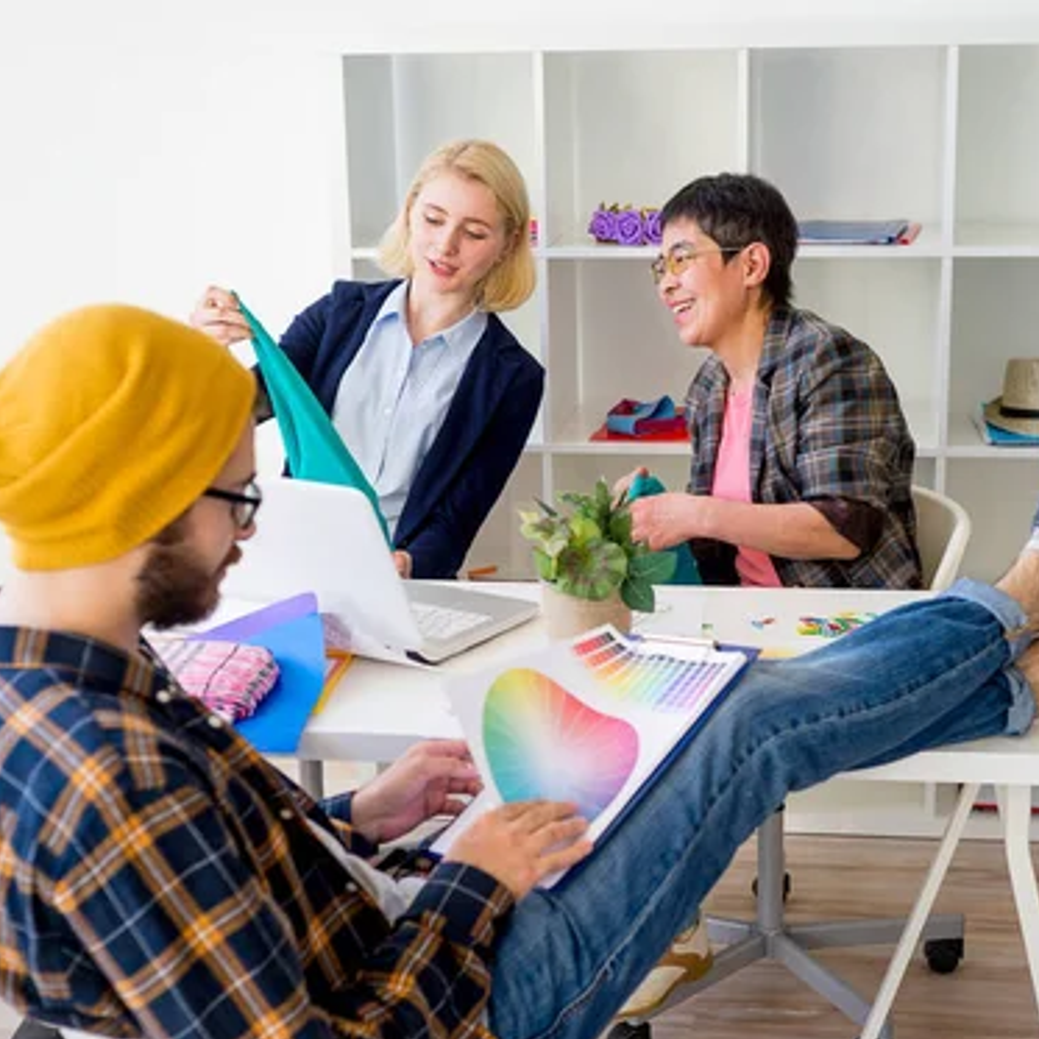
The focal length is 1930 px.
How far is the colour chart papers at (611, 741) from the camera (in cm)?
201.4
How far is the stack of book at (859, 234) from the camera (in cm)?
367.6
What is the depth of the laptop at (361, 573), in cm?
228.7
